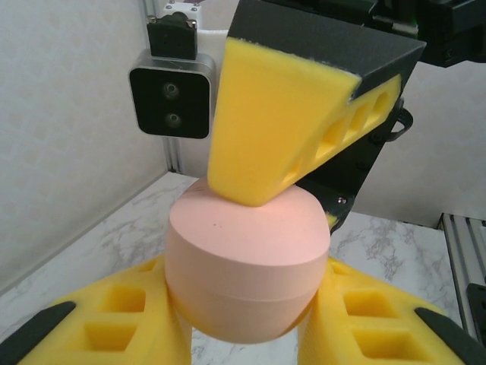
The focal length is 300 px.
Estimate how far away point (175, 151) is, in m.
0.898
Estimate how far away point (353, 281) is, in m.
0.068
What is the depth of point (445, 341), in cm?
4.9
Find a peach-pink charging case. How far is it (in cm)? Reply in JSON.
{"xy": [245, 266], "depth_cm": 5.4}
